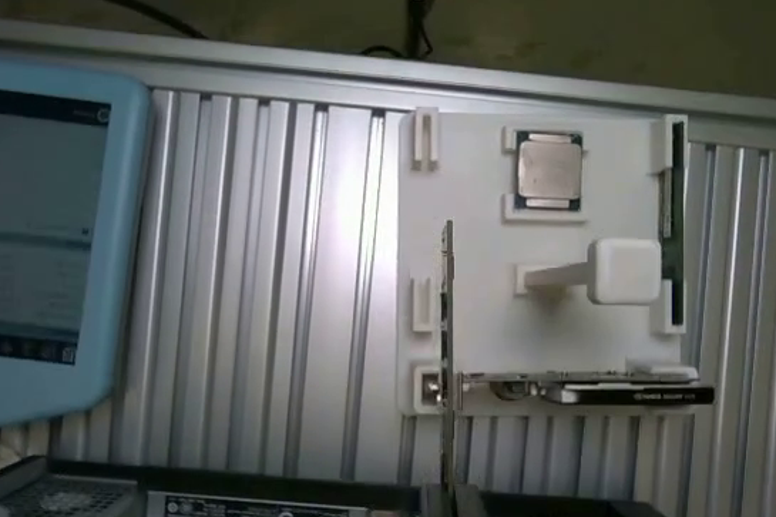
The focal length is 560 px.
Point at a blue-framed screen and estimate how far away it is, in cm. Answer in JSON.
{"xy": [24, 230], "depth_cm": 34.8}
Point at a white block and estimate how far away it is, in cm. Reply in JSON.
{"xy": [624, 271], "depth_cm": 24.4}
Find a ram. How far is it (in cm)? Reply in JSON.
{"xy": [675, 230], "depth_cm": 37.2}
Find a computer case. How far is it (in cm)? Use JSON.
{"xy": [241, 514], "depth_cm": 36.3}
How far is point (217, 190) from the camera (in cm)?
38.5
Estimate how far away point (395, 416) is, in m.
0.386
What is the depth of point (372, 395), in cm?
38.6
